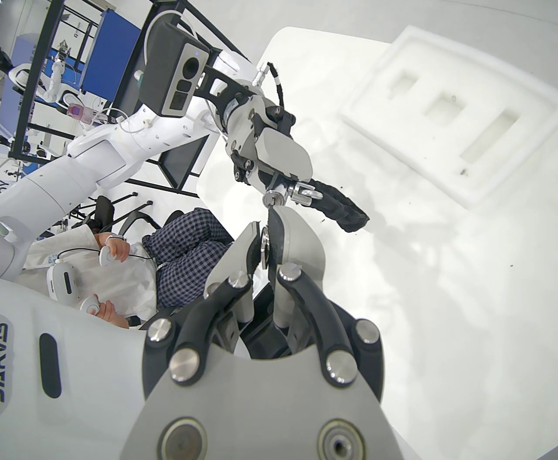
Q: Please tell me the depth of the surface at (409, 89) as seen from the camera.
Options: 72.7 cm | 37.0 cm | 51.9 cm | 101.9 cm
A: 37.0 cm
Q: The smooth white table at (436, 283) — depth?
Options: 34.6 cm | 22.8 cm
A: 34.6 cm
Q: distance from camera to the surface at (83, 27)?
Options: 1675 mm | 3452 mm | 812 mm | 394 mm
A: 3452 mm
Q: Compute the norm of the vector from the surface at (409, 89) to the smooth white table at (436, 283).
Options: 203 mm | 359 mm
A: 359 mm
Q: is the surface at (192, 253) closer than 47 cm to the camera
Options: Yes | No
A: No
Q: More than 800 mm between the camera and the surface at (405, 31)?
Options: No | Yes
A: No
